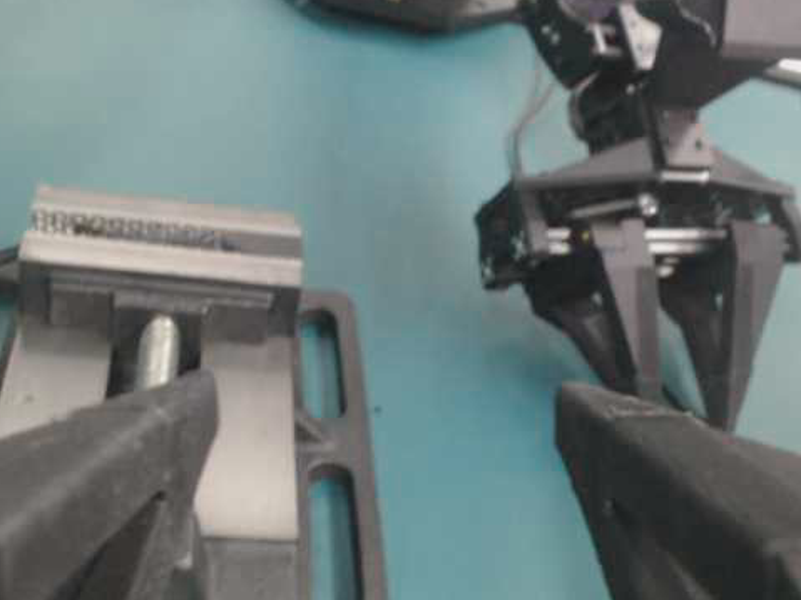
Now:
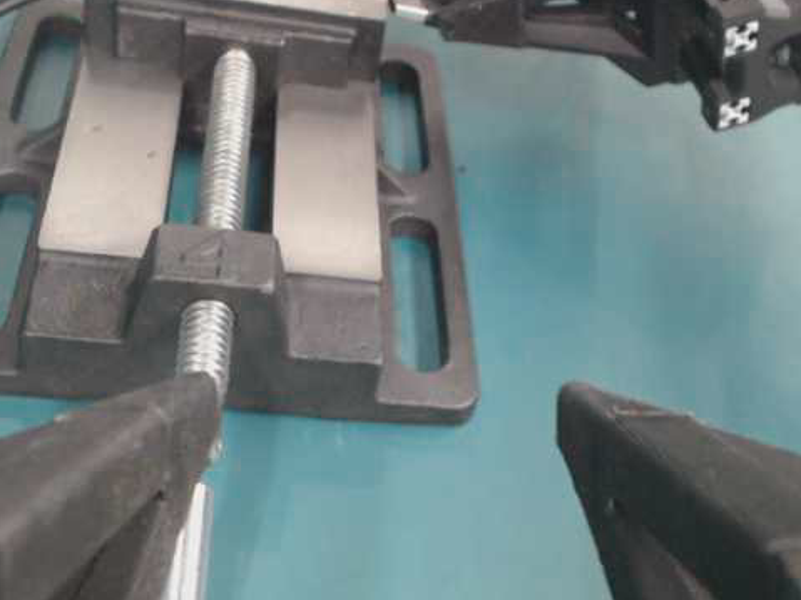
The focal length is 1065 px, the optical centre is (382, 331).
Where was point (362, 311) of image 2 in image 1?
[279, 571]
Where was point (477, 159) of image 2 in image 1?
[392, 400]
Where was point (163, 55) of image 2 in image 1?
[93, 322]
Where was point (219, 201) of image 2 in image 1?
hidden
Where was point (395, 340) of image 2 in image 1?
[312, 589]
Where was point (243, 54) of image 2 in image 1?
[168, 322]
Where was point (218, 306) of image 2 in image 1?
hidden
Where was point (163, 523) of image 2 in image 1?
on the gripper
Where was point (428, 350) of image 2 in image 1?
[346, 597]
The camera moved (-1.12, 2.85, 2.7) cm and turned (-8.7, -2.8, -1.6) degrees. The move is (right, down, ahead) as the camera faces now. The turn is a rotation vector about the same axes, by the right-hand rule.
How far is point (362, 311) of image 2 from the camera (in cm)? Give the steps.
Match in image 1: (279, 571)
Lens distortion: small
With the camera's turn undone = (279, 571) rotated by (8.7, 2.8, 1.6) degrees = (329, 403)
Parallax in y = 403 - 311 = 92 px
Pixels from centre = 403 - 331 = 72 px
Depth = (focal length · move down - pixels from centre · move ahead) / parallax = (1065 · 2.85 - 72 · 2.7) / 92 = (3035.25 - 194.4) / 92 = 2840.85 / 92 = 30.9 cm
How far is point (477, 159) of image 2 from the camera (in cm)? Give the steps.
Match in image 1: (392, 400)
Lens distortion: small
With the camera's turn undone = (392, 400) rotated by (8.7, 2.8, 1.6) degrees = (445, 239)
Parallax in y = 239 - 159 = 80 px
Pixels from centre = 239 - 331 = -92 px
Depth = (focal length · move down - pixels from centre · move ahead) / parallax = (1065 · 2.85 - (-92) · 2.7) / 80 = (3035.25 - (-248.4)) / 80 = 3283.65 / 80 = 41.0 cm
